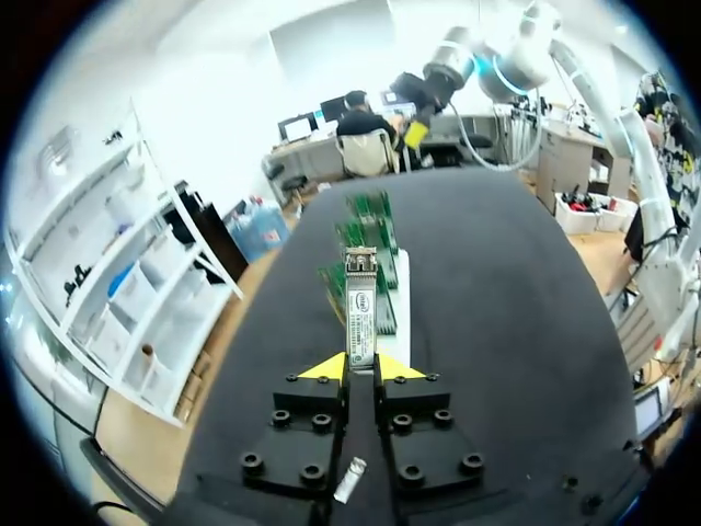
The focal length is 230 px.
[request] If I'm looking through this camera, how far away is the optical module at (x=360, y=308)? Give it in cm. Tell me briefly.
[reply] From the viewpoint of this photo, the optical module at (x=360, y=308) is 11.6 cm away.
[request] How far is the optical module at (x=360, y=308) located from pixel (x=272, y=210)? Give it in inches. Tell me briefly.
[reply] The straight-line distance between the optical module at (x=360, y=308) and pixel (x=272, y=210) is 80.2 in.
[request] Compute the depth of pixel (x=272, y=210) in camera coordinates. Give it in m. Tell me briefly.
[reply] The estimated depth of pixel (x=272, y=210) from the camera is 1.914 m.
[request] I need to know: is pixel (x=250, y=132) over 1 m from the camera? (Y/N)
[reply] Y
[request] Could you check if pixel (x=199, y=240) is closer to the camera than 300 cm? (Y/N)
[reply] Y
